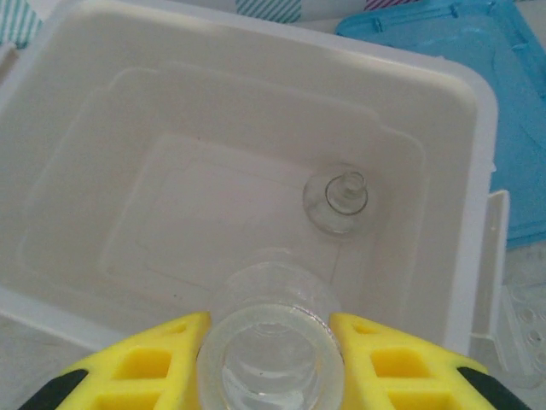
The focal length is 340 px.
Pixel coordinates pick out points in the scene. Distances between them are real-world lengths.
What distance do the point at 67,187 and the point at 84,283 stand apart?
0.119 metres

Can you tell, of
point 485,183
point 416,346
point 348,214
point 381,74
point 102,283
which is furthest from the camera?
point 102,283

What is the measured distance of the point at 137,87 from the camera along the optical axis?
1.106ft

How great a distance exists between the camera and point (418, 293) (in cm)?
21.2

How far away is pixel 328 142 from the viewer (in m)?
0.326

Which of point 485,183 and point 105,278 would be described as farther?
point 105,278

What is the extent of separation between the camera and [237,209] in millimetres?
376

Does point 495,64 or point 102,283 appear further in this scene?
point 495,64

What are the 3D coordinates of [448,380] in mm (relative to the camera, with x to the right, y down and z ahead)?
(32, 31, 58)

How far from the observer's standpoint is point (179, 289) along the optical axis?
35.0 cm

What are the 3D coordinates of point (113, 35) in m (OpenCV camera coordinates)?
(-0.131, -0.145, 0.281)

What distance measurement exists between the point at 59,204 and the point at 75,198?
1.8 centimetres

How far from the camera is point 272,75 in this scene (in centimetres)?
27.4

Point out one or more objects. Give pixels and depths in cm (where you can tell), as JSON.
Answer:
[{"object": "small clear flask", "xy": [337, 199]}, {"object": "white tub", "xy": [482, 112], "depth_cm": 20.8}, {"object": "clear glass beaker", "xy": [273, 368]}]

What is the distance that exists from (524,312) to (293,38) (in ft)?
1.015

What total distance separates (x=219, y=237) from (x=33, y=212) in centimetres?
17.1

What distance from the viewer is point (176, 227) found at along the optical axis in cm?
37.2

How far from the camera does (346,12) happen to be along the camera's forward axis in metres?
0.459
